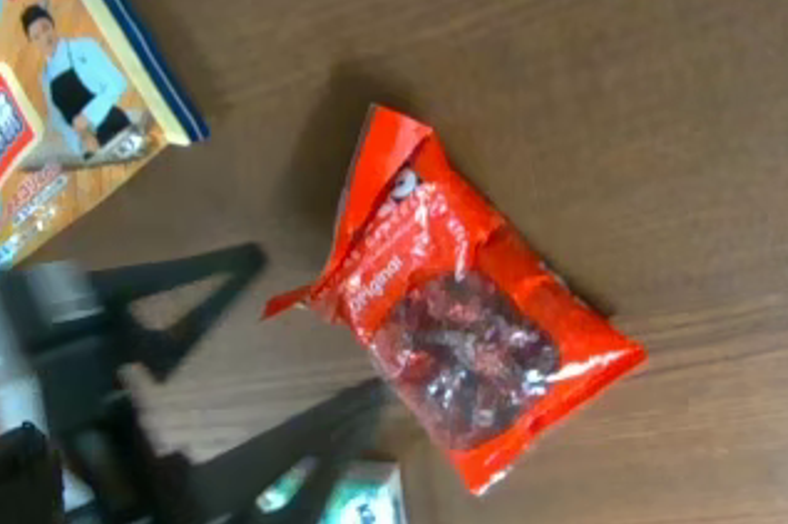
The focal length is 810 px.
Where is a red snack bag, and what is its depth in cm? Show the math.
Location: (495, 353)
Opposite edges: (341, 216), (544, 428)
Size in pixels = √((544 − 341)² + (428 − 216)²) = 294 px
Physical size ≈ 13.1 cm
Depth = focal length × physical size / size in pixels = 810 × 13.1 / 294 = 36.1 cm
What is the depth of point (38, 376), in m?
0.241
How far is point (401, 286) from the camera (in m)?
0.366
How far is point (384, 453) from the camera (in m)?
0.416
